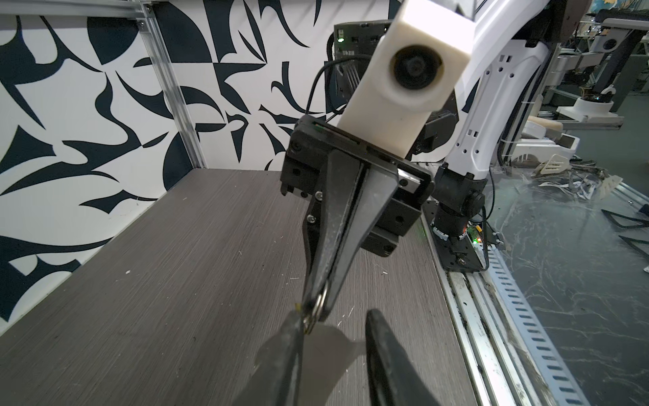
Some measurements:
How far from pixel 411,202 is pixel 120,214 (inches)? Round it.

approx 28 in

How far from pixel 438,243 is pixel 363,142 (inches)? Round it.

approx 16 in

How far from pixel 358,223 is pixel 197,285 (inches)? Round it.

approx 17 in

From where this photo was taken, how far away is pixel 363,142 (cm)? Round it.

Roughly 15 cm from the viewpoint.

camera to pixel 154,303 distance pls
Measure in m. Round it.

Roughly 0.39 m.

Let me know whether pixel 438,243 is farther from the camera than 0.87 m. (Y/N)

N

